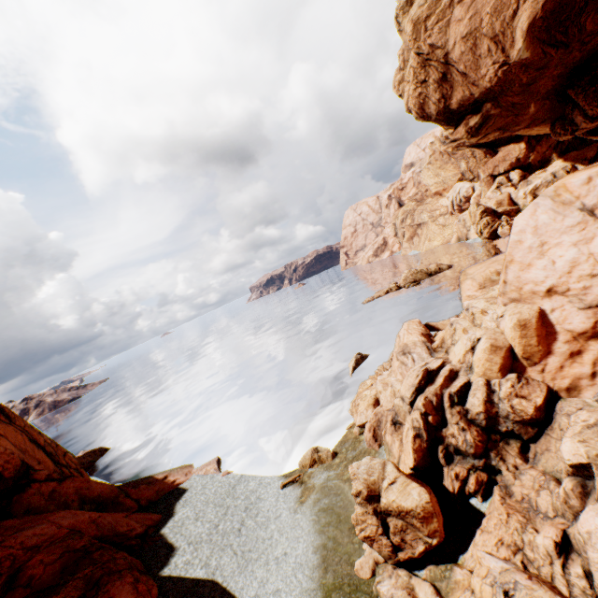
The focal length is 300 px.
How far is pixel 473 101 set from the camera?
33875 millimetres

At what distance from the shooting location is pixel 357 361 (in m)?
31.3

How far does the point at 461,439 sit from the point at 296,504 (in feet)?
30.0

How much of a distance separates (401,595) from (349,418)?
13.3m

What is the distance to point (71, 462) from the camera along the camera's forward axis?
2759 centimetres

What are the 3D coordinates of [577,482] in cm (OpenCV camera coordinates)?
(806, 531, 864)

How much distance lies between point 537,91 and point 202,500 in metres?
49.0

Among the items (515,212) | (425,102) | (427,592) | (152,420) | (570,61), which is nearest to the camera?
(427,592)

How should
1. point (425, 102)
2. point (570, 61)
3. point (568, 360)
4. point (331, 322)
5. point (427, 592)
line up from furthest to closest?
point (331, 322) → point (425, 102) → point (570, 61) → point (568, 360) → point (427, 592)

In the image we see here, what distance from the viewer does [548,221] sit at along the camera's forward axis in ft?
36.2

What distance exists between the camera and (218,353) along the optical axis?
249 feet

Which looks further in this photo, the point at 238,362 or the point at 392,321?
the point at 238,362

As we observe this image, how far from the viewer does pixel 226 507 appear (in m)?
17.6

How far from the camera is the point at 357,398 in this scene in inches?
811

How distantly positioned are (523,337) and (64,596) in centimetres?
2005

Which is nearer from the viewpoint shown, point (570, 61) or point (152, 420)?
point (570, 61)

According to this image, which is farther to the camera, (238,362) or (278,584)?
(238,362)

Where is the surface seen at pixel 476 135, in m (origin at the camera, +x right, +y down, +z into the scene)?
(21.95, -20.21, 37.06)

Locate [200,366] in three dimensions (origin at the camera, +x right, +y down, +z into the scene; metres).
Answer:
(-22.83, 15.69, 69.25)

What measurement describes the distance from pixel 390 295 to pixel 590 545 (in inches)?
1916

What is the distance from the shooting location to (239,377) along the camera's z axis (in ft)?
153

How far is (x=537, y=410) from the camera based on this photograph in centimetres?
1128

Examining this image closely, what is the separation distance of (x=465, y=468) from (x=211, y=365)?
194ft
